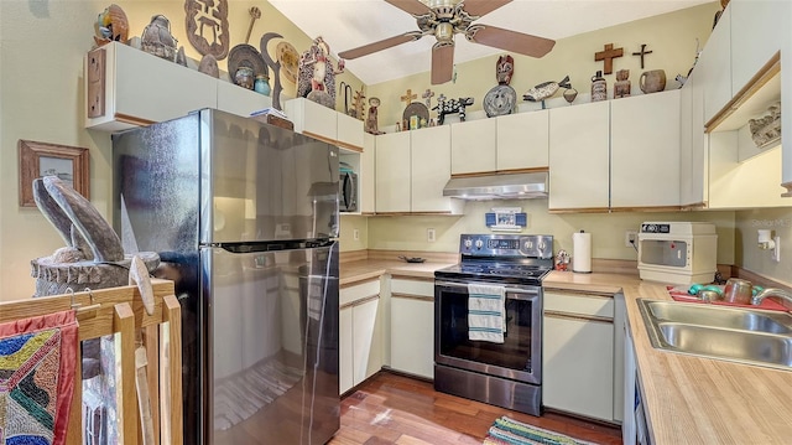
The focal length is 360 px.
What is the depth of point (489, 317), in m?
2.412
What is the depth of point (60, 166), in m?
1.570
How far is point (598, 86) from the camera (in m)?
2.506
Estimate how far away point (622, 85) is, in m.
2.499
